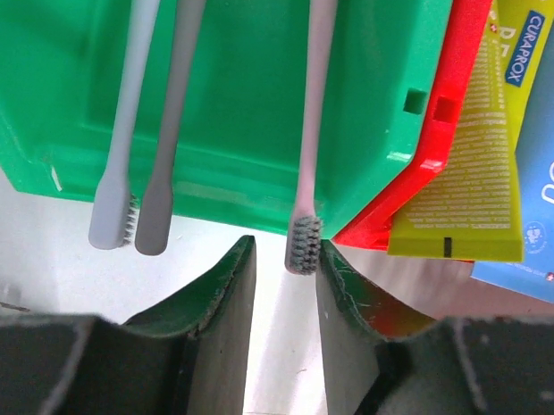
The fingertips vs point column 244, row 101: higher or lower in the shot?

lower

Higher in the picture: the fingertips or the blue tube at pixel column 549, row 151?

the blue tube at pixel column 549, row 151

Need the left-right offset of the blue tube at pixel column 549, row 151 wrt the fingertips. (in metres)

0.110 metres right

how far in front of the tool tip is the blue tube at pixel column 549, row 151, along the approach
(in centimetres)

3.6 centimetres

